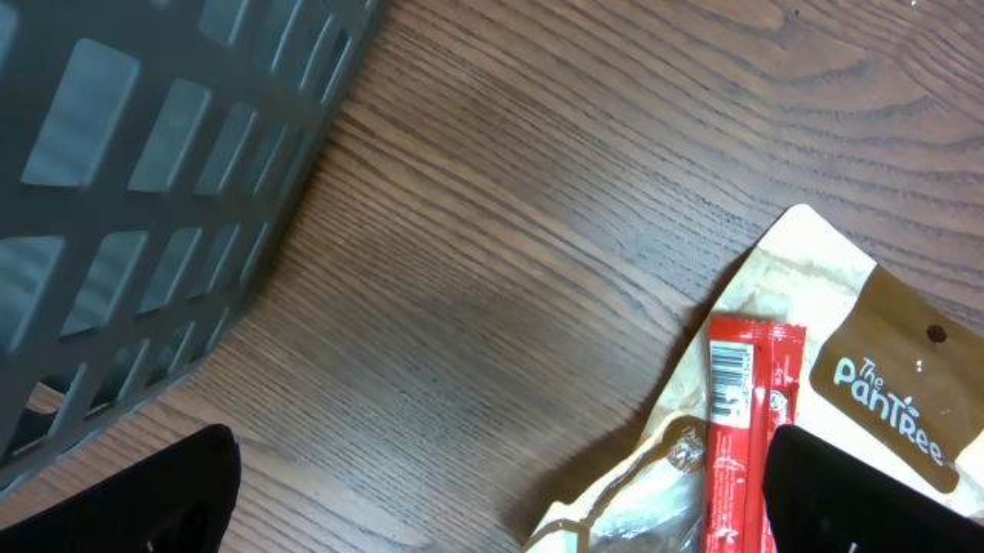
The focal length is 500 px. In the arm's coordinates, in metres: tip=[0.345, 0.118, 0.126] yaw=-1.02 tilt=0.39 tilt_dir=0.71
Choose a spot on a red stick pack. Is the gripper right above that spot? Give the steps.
Red stick pack: at (744, 430)
Spot straight below the gripper: (512, 332)
Gap right in the picture ≈ 0.092 m
Gap up in the picture ≈ -0.032 m
Picture right, in the arm's axes = (cos(yaw), sin(yaw)) = (cos(-1.02), sin(-1.02)) = (0.523, -0.852)
Picture up, in the arm's axes = (-sin(yaw), cos(yaw)) = (0.852, 0.523)
Move = gap right * picture right + gap up * picture up = 0.092 * (0.523, -0.852) + (-0.032) * (0.852, 0.523) = (0.021, -0.095) m
Target = tip + move = (0.345, 0.118) + (0.021, -0.095) = (0.366, 0.023) m
Length of the move = sqrt(0.021^2 + (-0.095)^2) = 0.097 m
Lined up (within 0.02 m)? 0.097 >= 0.02, so no
